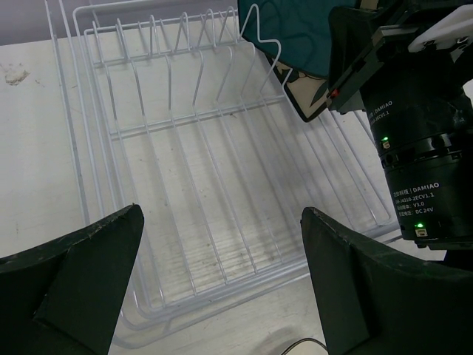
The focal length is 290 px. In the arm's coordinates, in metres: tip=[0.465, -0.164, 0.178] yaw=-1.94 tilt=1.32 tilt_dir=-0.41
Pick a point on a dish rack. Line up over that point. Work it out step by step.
Dish rack: at (188, 131)
Going straight down, the gripper lands at: (201, 263)
Error right in the picture ≈ -0.023 m
Error up in the picture ≈ 0.154 m
Picture right, in the arm's axes = (cos(yaw), sin(yaw)) = (cos(-1.94), sin(-1.94)) = (-0.361, -0.933)
Picture up, in the arm's axes = (-sin(yaw), cos(yaw)) = (0.933, -0.361)
Move = error right × picture right + error up × picture up = -0.023 × (-0.361, -0.933) + 0.154 × (0.933, -0.361) = (0.152, -0.034) m
Goal = tip + move = (0.465, -0.164) + (0.152, -0.034) = (0.617, -0.198) m
Distance to move = √(0.152² + (-0.034)²) = 0.156 m
Already lined up (within 0.02 m)? 0.156 ≥ 0.02, so no
